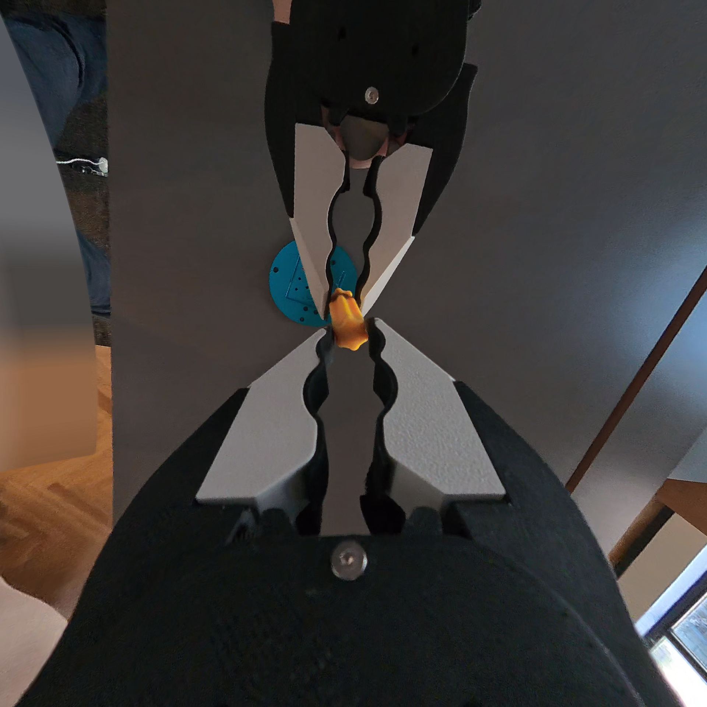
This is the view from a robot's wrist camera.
Give me the depth of the surface at column 419, row 431. [mm] Answer: 79
Camera-to-surface at column 642, row 83 range, in mm? Answer: 252
Is distance camera to the surface at column 565, row 225 smaller than 410 mm? Yes or no? Answer: Yes
How far does the surface at column 546, row 580 lie from the point of view of this shot, in mm? Answer: 51
Ranking the surface at column 305, row 112 and the surface at column 688, row 141 by distance from the camera, which comes out farther? Answer: surface at column 688, row 141
Work out how far the surface at column 329, row 426 is from the camera's viewpoint. [mm] Answer: 336
